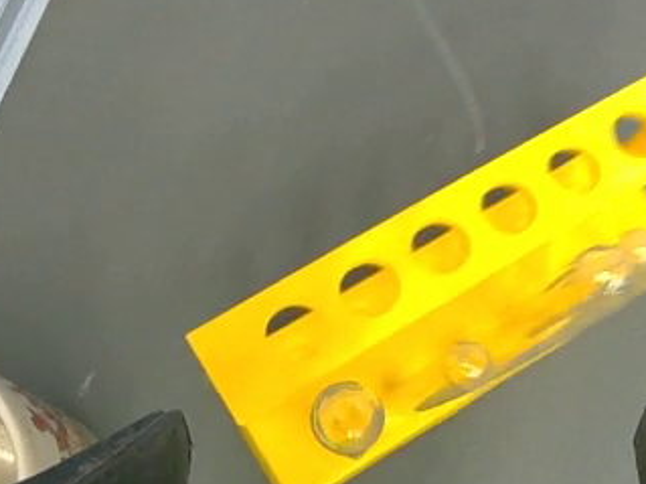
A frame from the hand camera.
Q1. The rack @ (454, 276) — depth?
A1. The camera is 0.296 m from the rack @ (454, 276).

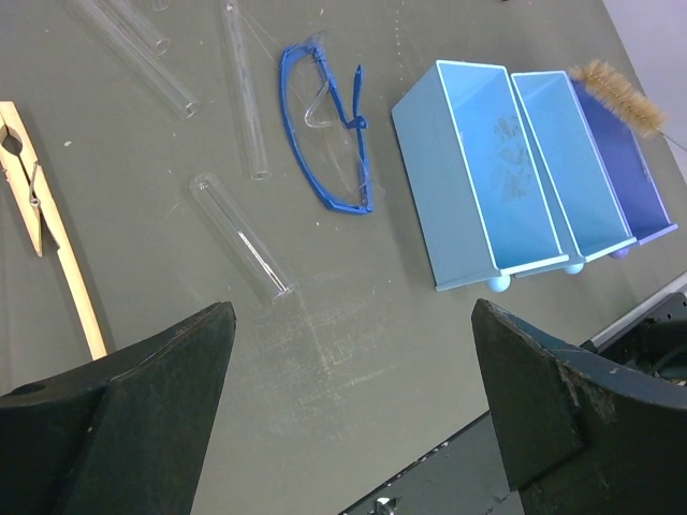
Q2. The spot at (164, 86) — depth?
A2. The camera is 0.291 m from the spot at (164, 86).

